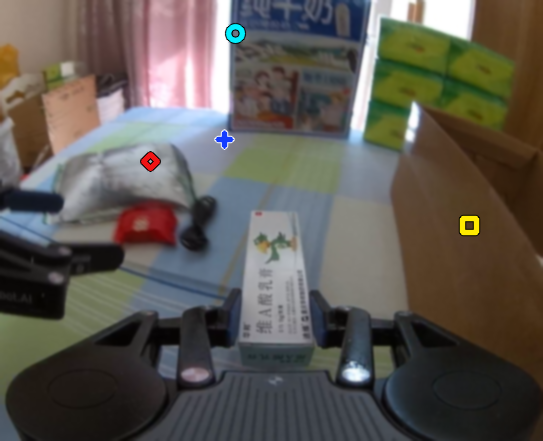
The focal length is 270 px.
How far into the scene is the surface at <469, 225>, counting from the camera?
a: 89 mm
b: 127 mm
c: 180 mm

b: 127 mm

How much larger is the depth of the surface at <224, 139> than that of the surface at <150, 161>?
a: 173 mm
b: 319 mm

a: 173 mm

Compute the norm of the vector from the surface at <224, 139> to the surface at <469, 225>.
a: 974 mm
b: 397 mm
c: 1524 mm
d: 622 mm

b: 397 mm

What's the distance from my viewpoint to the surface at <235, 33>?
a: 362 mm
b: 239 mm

a: 362 mm

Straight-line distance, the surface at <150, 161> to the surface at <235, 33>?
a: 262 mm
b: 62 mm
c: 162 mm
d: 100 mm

a: 262 mm

